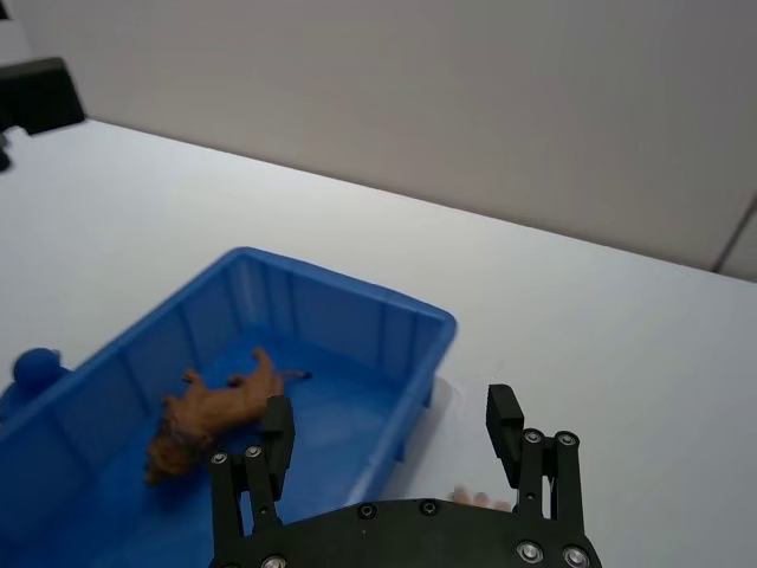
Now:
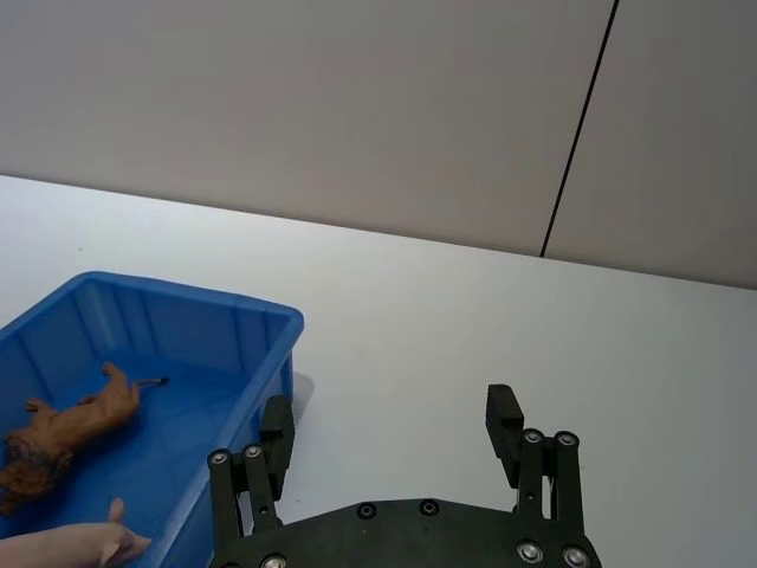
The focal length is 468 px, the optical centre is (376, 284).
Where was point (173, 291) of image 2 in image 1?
[322, 277]
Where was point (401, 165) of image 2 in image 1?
[566, 153]
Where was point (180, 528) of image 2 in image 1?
hidden
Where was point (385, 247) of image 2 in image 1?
[535, 245]
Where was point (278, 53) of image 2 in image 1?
[444, 23]
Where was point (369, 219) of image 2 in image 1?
[518, 211]
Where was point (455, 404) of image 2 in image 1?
[617, 443]
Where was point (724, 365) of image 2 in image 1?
out of view
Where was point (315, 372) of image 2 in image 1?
[455, 378]
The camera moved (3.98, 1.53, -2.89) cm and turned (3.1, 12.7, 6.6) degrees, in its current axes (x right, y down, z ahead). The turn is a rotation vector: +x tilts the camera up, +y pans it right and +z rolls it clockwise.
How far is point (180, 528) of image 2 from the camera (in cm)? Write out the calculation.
Same point in image 1: hidden, so can't triangulate
Estimated depth ≈ 20.0 cm
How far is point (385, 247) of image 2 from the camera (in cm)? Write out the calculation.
Same point in image 1: (535, 245)
Lens distortion: small
Corrected for the turn = (535, 245) rotated by (-3.1, -12.7, -6.6) degrees = (422, 260)
Shift in x = 422 - 385 = 37 px
Pixels from centre = 422 - 376 = 46 px
Depth = (focal length * move right - pixels from centre * move ahead) / shift = (468 * 3.98 - 46 * (-2.89)) / 37 = (1862.64 - (-132.94)) / 37 = 1995.58 / 37 = 53.9 cm
